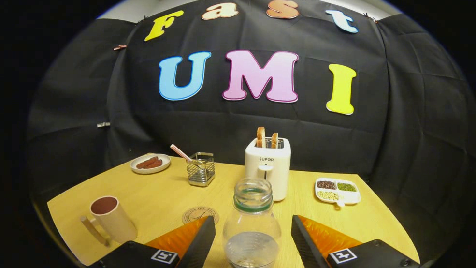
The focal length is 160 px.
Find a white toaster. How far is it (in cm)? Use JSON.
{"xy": [267, 160], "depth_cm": 40.3}
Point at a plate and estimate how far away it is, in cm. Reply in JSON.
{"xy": [142, 171], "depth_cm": 54.5}
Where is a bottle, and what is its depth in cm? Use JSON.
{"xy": [252, 230], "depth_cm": 11.9}
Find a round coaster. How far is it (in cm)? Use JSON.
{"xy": [200, 211], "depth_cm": 37.4}
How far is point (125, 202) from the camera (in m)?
0.35
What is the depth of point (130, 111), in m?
0.81
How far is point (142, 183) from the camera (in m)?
0.48
